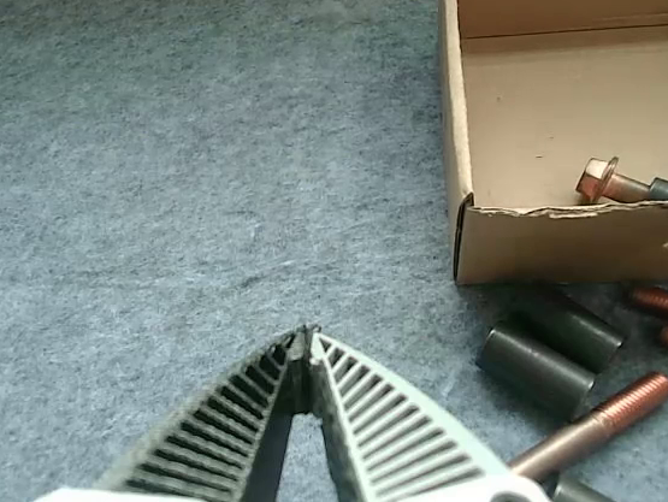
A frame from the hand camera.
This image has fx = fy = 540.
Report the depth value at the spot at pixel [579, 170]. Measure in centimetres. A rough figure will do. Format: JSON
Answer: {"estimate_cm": 23}
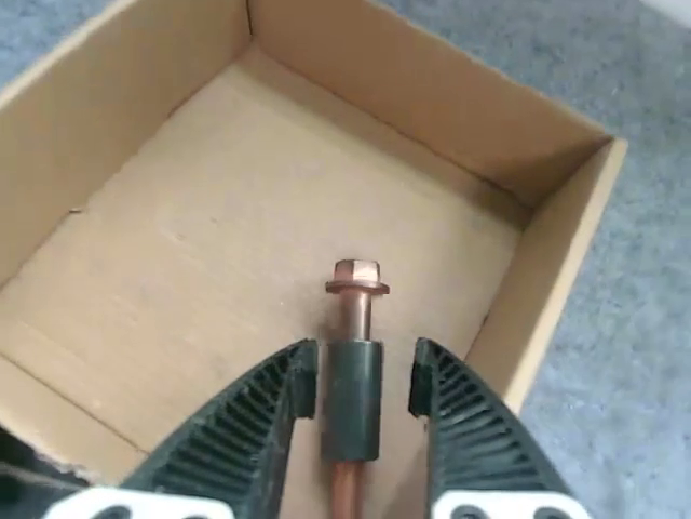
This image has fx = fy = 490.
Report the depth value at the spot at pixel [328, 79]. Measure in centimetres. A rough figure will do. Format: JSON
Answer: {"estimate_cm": 20}
